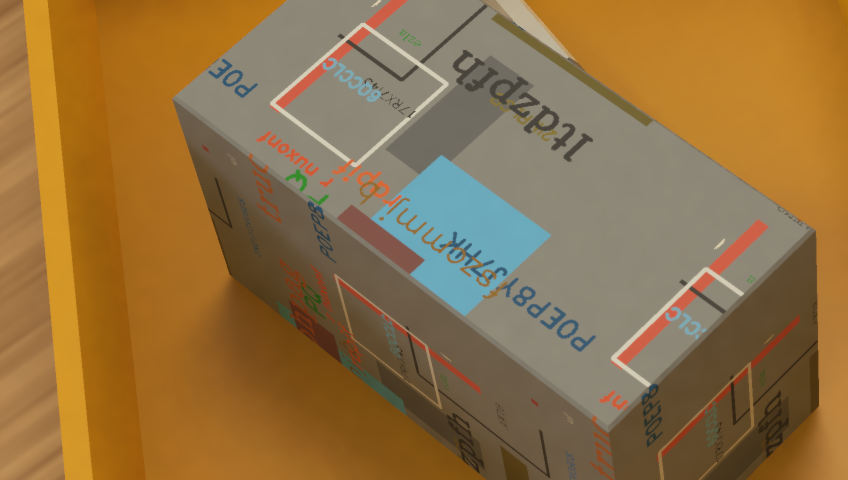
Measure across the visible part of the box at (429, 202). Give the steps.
True size: about 15.4 cm
Edge pixels: (219, 58), (780, 444)
Size in pixels = sqrt((780 - 219)^2 + (444 - 58)^2) = 681 px
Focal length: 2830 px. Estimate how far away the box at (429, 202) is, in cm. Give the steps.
Depth = focal length * true size / size in pixels = 2830 * 15.4 / 681 = 64.0 cm
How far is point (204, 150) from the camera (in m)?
0.642
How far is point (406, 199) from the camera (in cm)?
61.0
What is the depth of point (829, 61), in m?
0.708
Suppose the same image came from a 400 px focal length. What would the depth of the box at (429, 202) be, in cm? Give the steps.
Depth = focal length * true size / size in pixels = 400 * 15.4 / 681 = 9.0 cm
